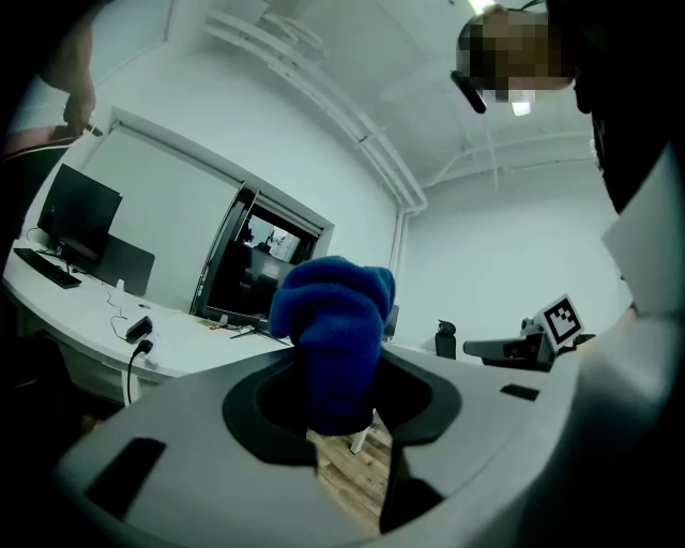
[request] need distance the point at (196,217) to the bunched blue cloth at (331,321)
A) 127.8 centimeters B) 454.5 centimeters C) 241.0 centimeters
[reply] A
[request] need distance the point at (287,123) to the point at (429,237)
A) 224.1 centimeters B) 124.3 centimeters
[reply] A
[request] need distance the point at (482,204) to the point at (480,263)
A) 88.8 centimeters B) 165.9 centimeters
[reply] A
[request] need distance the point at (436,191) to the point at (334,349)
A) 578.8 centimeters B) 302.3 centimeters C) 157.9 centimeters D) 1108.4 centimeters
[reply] B
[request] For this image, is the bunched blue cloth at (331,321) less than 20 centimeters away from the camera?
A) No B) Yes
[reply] B
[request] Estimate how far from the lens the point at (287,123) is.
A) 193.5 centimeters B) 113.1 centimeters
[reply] B
